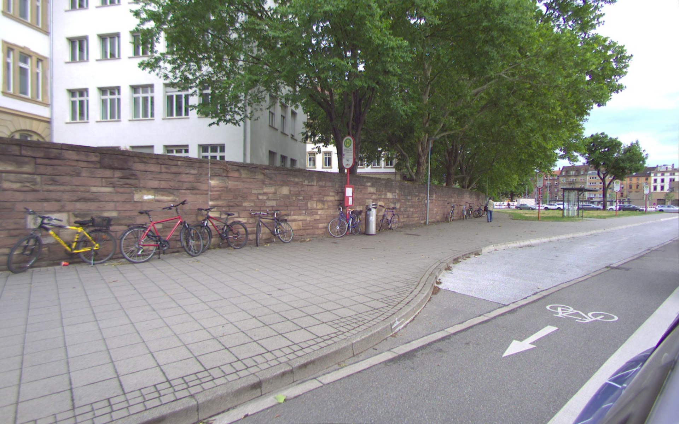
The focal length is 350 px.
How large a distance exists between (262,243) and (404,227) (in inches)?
332

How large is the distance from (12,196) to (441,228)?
1502 centimetres

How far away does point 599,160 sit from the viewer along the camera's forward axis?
4950cm

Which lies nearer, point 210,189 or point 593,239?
point 210,189

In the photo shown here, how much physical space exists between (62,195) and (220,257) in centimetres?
317

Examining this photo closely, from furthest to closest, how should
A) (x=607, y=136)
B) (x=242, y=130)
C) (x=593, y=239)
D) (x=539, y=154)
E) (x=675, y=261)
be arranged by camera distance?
(x=607, y=136) > (x=539, y=154) > (x=242, y=130) > (x=593, y=239) > (x=675, y=261)

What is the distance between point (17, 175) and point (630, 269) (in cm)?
1344

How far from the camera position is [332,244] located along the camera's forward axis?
10.5 m

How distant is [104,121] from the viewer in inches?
838

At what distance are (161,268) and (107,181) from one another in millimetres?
2238

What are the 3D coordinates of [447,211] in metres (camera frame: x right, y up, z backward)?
(7.19, -0.23, -22.44)

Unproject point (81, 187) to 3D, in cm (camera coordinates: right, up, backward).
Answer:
(-498, 39, -691)

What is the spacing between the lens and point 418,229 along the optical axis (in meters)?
15.6

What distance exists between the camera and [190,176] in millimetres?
8579

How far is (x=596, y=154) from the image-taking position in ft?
159

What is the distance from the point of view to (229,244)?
9.15 meters

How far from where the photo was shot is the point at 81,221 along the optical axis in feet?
21.6

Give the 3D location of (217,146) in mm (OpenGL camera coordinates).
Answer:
(-6660, 3365, -19961)

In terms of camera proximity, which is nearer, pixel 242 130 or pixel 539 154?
pixel 242 130

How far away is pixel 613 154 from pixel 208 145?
53.4 m

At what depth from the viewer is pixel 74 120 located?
72.9 feet

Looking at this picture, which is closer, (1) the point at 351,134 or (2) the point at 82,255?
(2) the point at 82,255

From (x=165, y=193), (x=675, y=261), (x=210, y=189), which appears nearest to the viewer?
(x=165, y=193)
